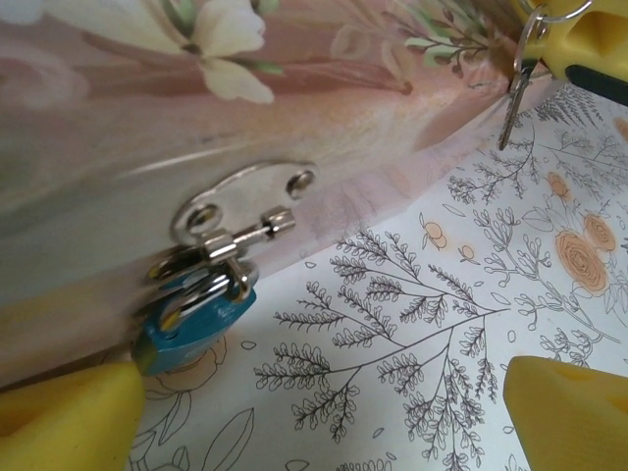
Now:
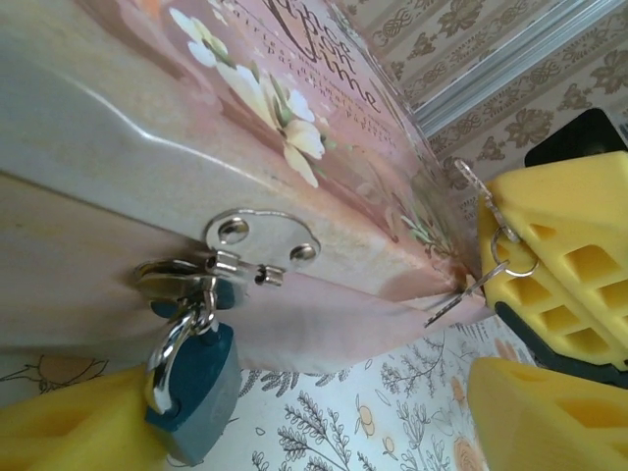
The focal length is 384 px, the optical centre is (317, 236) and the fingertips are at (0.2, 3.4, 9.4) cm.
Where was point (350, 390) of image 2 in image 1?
[412, 211]
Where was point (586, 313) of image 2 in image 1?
out of view
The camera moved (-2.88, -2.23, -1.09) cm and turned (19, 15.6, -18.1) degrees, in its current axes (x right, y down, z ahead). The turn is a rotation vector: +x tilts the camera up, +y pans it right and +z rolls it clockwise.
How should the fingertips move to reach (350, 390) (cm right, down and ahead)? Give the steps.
In image 1: (412, 211)
Lens distortion: small
With the camera's turn undone = (412, 211) rotated by (-19, -15.6, 18.1) degrees = (291, 353)
Shift in x = 291 - 350 = -59 px
Pixels from centre = 291 - 317 = -26 px
Depth = (focal length * move right - pixels from centre * move ahead) / shift = (384 * (-2.88) - (-26) * (-1.09)) / (-59) = (-1105.92 - 28.34) / (-59) = -1134.26 / (-59) = 19.2 cm
Right of the camera = (x - centre x) * depth / focal length = (350 - 317) * 19.2 / 384 = 1.7 cm
Down from the camera = (y - centre y) * depth / focal length = (390 - 236) * 19.2 / 384 = 7.7 cm
Offset = (right, down, depth) - fingertips = (1.7, 7.7, 19.2) - (0.2, 3.4, 9.4) = (1.5, 4.3, 9.8) cm
If I closed now, would that point be between the fingertips? no
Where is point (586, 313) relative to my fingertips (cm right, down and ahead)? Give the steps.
In image 1: out of view, so can't triangulate
Depth ≈ 10.9 cm
Right of the camera ≈ 7.8 cm
Down from the camera ≈ 2.2 cm
Offset = (right, down, depth) - fingertips = (7.8, 2.2, 10.9) - (0.2, 3.4, 9.4) = (7.6, -1.2, 1.5) cm
If I closed now, would that point be between the fingertips? no
